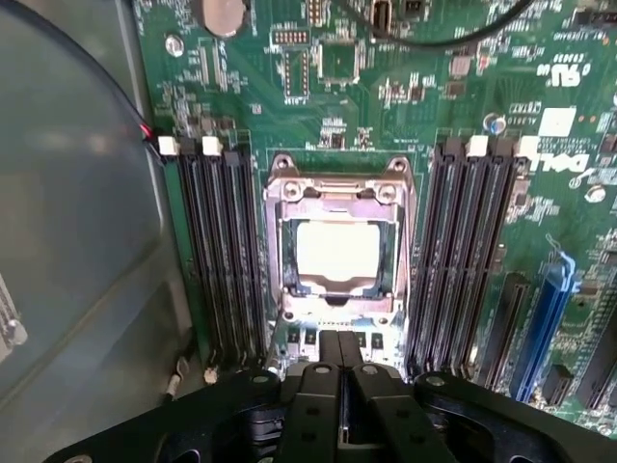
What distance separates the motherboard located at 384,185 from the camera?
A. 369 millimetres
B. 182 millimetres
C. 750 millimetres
B. 182 millimetres
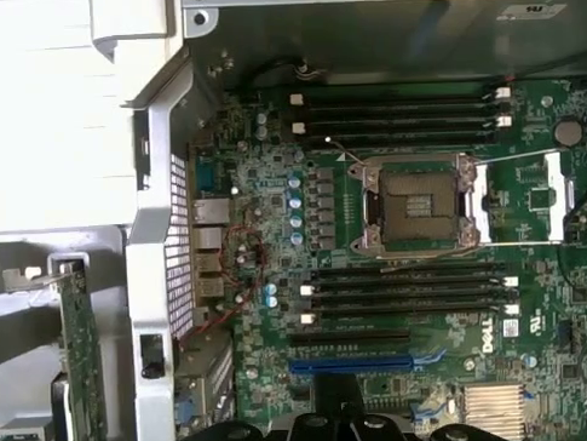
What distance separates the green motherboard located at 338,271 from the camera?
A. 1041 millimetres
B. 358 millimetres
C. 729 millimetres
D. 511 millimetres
B. 358 millimetres
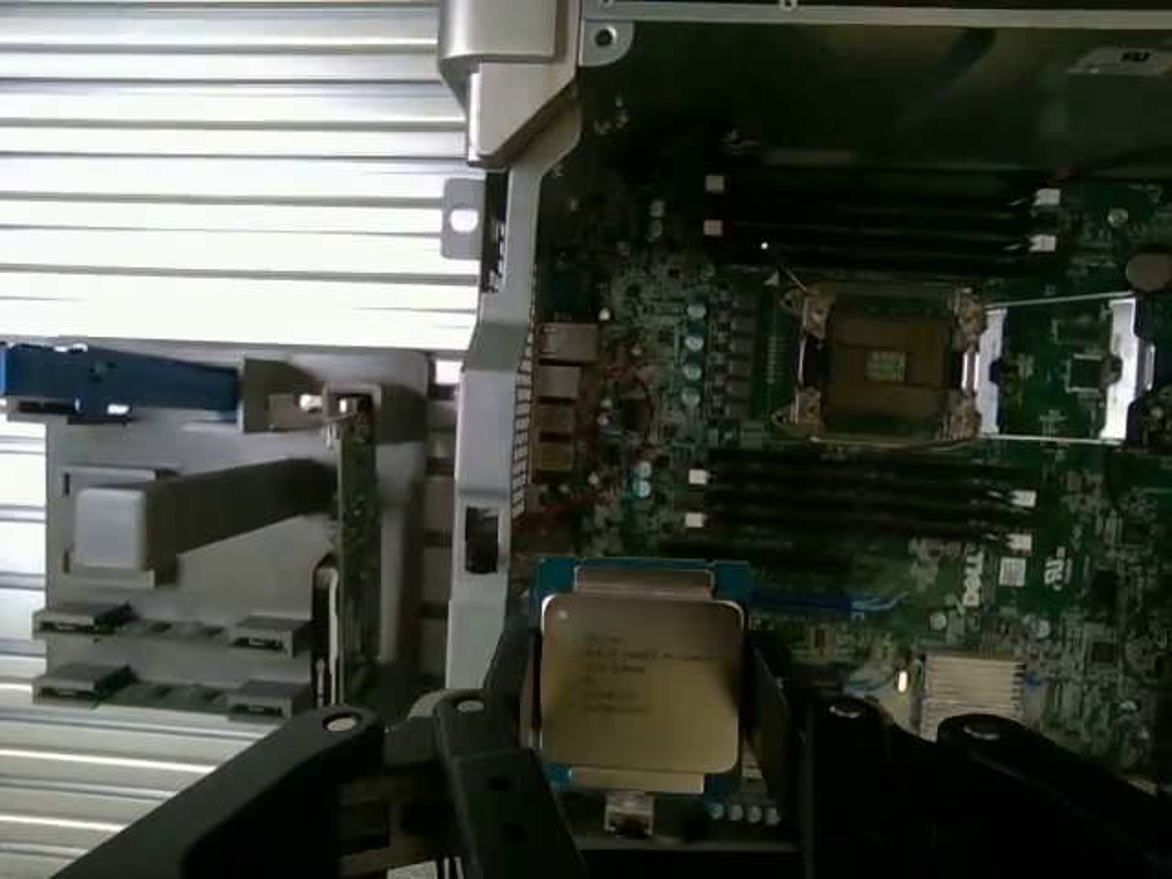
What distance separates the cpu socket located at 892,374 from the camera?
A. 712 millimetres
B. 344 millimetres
B. 344 millimetres
